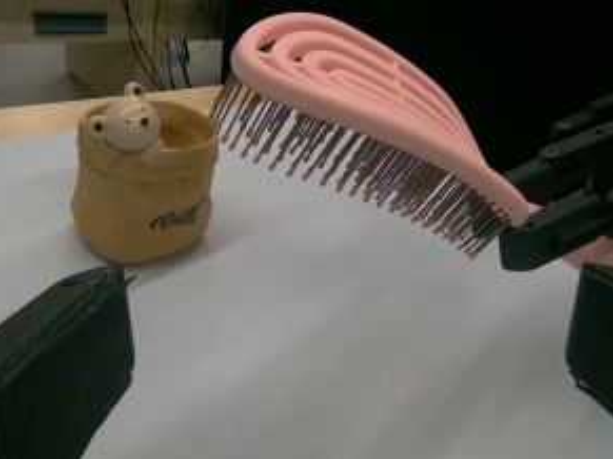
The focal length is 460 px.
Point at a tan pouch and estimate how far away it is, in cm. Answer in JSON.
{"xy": [142, 203], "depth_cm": 25.3}
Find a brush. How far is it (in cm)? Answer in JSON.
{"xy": [329, 110], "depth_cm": 12.5}
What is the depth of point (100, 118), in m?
0.218
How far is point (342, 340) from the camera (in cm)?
27.6
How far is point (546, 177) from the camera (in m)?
0.208
